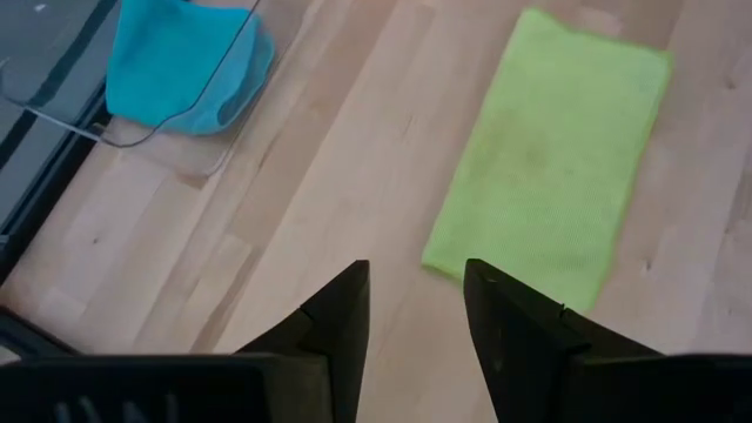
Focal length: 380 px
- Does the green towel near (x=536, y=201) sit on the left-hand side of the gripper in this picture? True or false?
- false
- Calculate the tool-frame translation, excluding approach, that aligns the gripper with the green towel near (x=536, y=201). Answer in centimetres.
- 13.6 centimetres right and 5.4 centimetres down
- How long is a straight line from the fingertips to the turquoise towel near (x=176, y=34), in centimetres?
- 44.0 centimetres
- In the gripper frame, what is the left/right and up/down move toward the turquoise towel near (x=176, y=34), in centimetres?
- 23.4 centimetres left and 10.0 centimetres up
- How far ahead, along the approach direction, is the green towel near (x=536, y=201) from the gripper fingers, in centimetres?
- 24.3 centimetres
